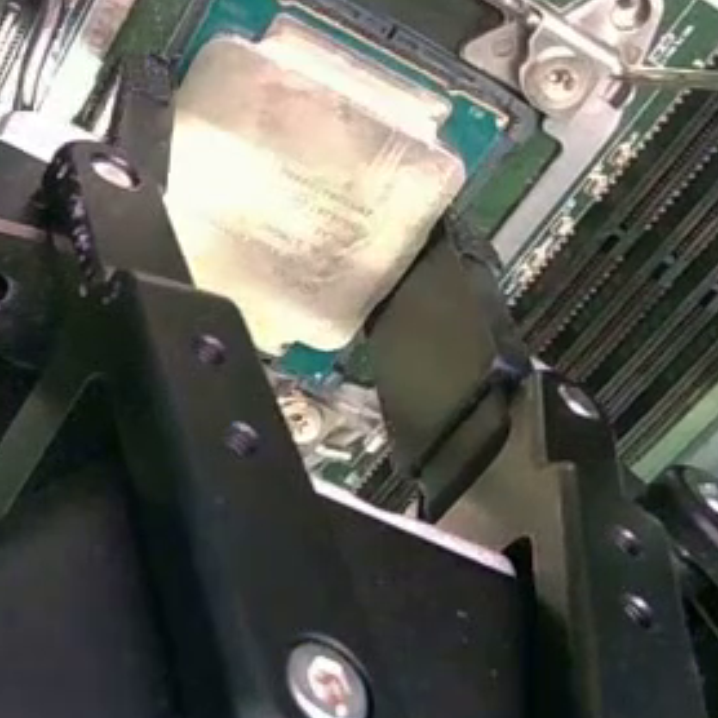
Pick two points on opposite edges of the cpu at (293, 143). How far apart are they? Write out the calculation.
True size: about 4.4 cm
Edges: (178, 48), (419, 247)
Size in the image = sqrt((419 - 178)^2 + (247 - 48)^2) = 313 px
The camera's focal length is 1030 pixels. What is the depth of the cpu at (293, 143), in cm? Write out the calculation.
Depth = focal length * true size / size in the image = 1030 * 4.4 / 313 = 14.5 cm
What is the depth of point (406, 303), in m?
0.149
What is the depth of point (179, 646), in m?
0.066
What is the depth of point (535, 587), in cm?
9.0
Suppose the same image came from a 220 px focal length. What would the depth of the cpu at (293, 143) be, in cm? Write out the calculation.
Depth = focal length * true size / size in the image = 220 * 4.4 / 313 = 3.1 cm
